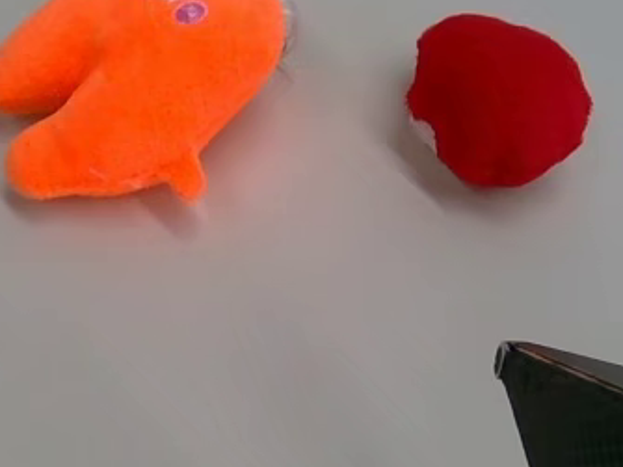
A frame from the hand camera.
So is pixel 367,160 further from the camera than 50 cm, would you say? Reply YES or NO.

NO.

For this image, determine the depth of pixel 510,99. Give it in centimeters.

26 cm.

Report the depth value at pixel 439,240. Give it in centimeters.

27 cm.

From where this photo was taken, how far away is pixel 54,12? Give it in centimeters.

27 cm.

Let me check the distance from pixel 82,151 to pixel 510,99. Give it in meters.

0.15 m.

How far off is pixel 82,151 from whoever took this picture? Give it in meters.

0.25 m.

